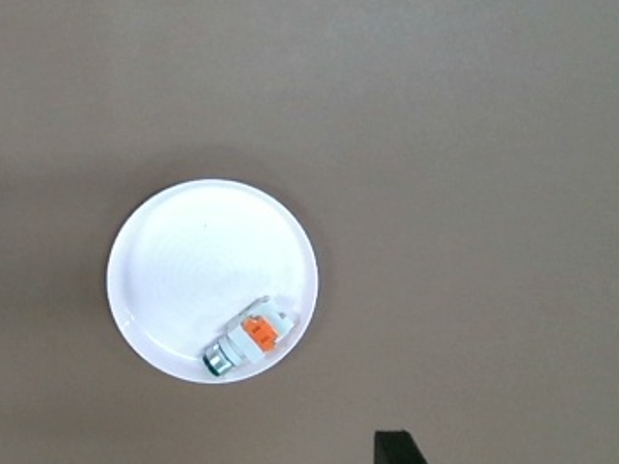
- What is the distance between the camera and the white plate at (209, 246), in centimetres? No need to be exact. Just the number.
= 62
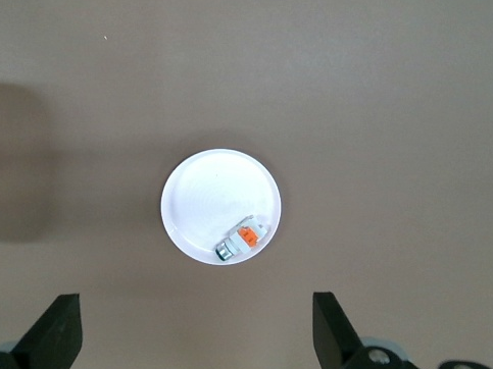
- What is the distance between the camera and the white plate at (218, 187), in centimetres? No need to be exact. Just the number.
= 62
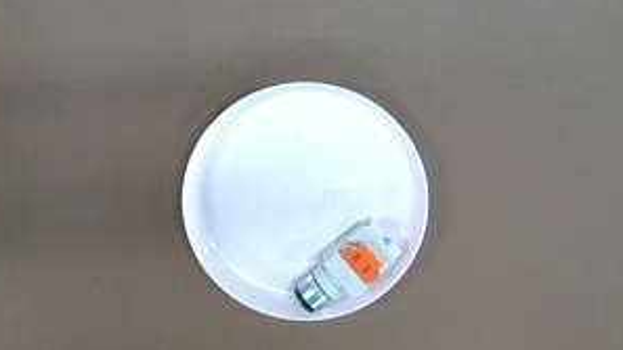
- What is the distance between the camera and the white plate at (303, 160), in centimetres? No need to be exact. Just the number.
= 62
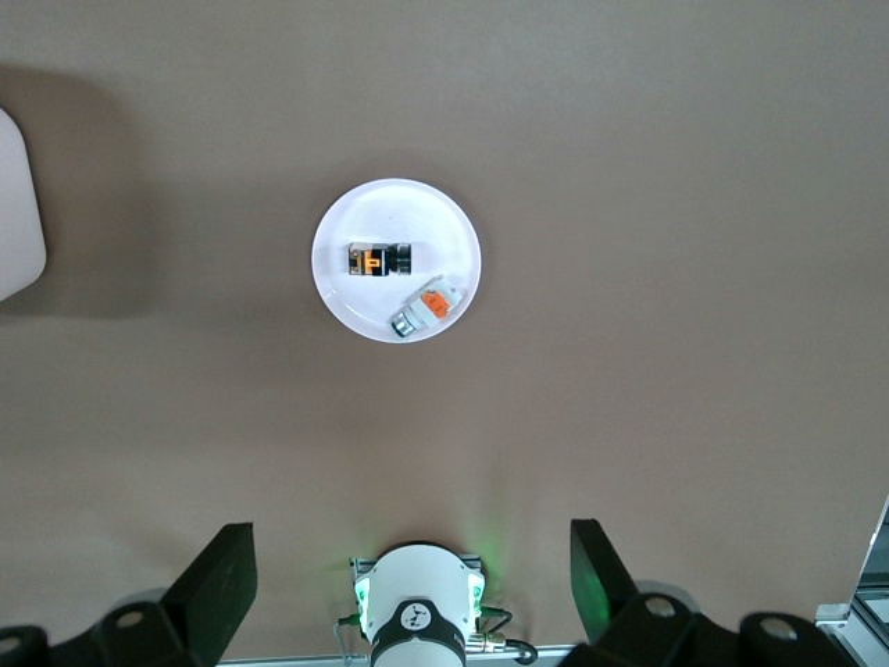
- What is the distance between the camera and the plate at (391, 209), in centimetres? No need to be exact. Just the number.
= 58
